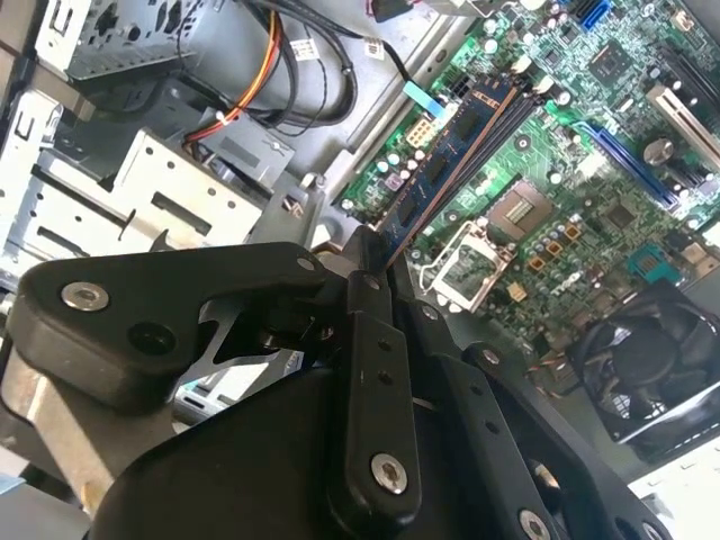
Q: Need depth of the motherboard at column 563, row 146 from the camera. Answer in cm. A rough figure will do. Answer in JSON.
A: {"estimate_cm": 33}
Q: Is the ram at column 433, row 187 at less than 7 cm from the camera? Answer in JSON.
A: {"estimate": false}
Q: At what distance from the camera does pixel column 369, row 90 appear (cm)? A rough figure will do. Answer in JSON.
A: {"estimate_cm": 32}
Q: Quick one: depth of pixel column 52, row 347 (cm)? A rough figure will do. Answer in JSON.
A: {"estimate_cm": 6}
Q: Tell me if pixel column 322, row 437 is beyond 5.1 cm from the camera. Answer in JSON.
A: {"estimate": true}
